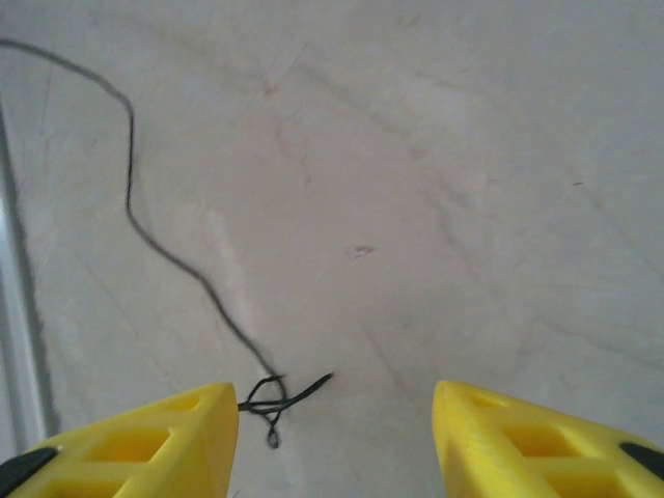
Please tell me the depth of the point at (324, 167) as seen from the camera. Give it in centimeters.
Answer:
Roughly 17.9 cm.
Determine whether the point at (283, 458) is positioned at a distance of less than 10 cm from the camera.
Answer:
nope
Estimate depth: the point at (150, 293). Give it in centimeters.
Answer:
Around 19.0 cm.
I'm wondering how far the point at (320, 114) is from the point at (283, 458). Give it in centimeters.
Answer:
14.7 cm
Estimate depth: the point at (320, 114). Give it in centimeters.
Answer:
The point at (320, 114) sits about 18.3 cm away.
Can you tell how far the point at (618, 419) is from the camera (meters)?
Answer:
0.139 m from the camera.
